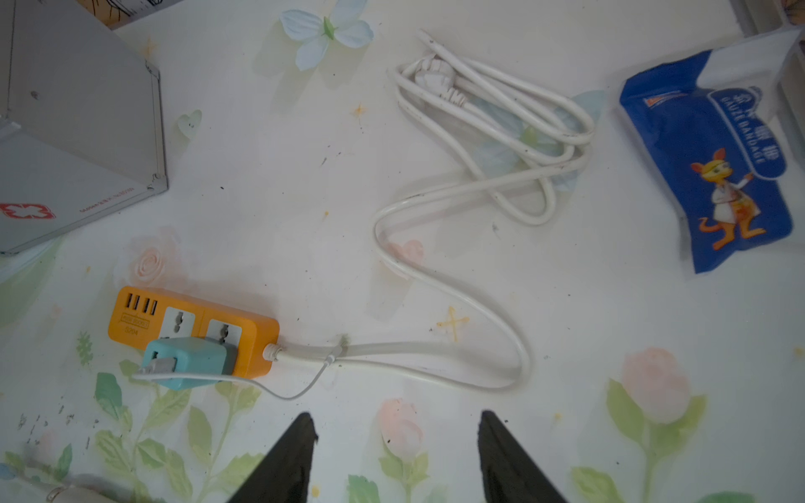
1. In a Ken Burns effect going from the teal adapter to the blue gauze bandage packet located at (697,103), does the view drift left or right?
Right
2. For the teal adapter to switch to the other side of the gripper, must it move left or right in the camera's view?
Right
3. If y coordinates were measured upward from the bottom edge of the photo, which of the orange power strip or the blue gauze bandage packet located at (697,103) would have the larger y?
The blue gauze bandage packet
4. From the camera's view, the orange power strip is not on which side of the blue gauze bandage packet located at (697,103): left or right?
Right
